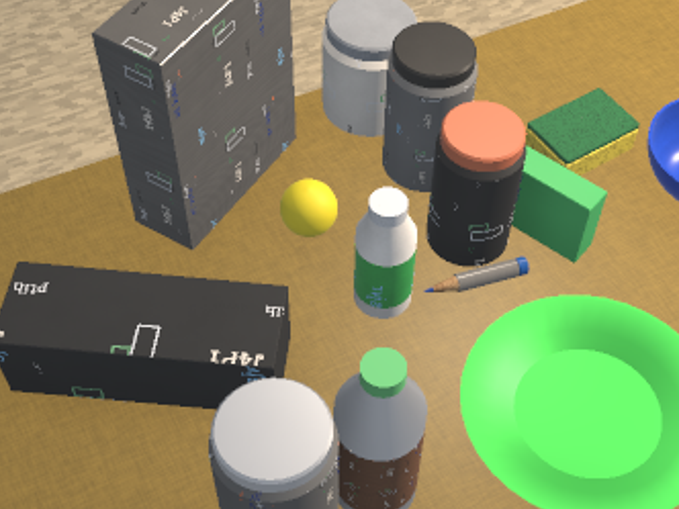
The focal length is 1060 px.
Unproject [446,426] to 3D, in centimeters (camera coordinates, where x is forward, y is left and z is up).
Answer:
(82.3, -8.4, -13.5)

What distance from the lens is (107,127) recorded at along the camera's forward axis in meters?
2.080

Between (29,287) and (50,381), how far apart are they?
73 millimetres

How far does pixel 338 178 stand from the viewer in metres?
0.986

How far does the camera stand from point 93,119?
2094 mm

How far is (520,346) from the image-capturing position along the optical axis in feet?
2.814

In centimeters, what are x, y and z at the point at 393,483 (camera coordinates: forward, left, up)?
(72.5, -3.7, -15.8)

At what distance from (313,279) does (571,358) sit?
0.229 metres

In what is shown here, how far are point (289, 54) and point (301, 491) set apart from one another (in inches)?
16.68

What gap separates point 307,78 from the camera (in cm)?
217.3

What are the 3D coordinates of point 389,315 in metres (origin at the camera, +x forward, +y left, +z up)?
(0.885, -0.042, -0.051)

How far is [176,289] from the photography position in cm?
82.0

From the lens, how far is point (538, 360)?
33.74 inches

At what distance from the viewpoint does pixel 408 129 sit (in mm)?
915

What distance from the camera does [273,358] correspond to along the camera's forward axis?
78.1 centimetres

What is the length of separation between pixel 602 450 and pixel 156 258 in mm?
408
